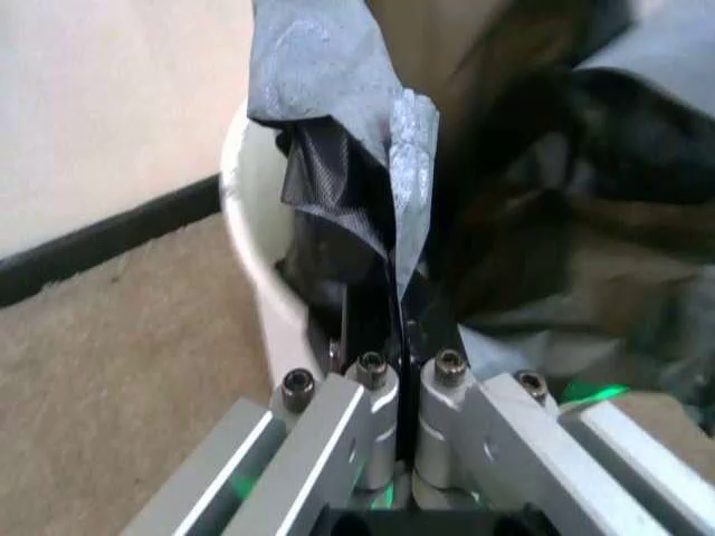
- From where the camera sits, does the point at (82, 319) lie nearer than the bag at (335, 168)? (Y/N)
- N
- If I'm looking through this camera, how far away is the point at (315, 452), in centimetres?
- About 6.6 cm
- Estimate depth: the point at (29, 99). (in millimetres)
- About 363 mm
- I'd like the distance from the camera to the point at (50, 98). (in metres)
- About 0.372 m
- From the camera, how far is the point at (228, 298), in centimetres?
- About 51.2 cm
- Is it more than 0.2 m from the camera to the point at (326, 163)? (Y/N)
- N
